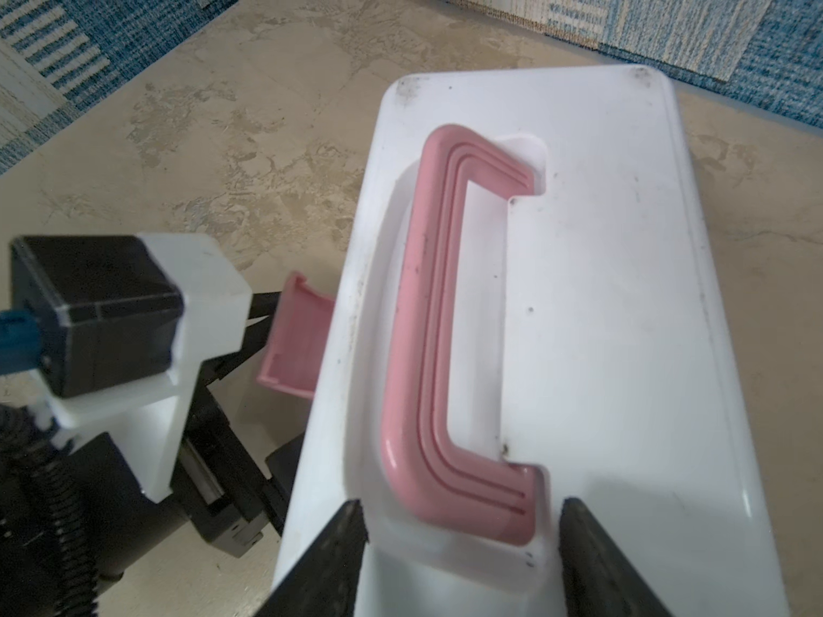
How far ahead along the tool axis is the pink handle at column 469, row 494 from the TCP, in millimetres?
Approx. 7 mm.
